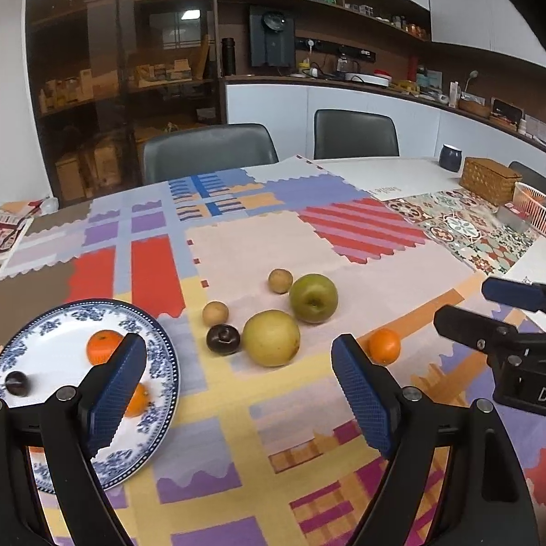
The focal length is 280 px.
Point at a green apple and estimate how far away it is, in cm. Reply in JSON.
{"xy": [314, 295], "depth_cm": 25.3}
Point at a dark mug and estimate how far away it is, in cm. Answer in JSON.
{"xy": [451, 157], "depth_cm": 73.3}
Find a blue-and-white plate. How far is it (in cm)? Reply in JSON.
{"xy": [48, 349], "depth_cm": 24.3}
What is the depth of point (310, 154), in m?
1.28
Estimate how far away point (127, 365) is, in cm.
9.4
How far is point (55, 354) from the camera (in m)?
0.24
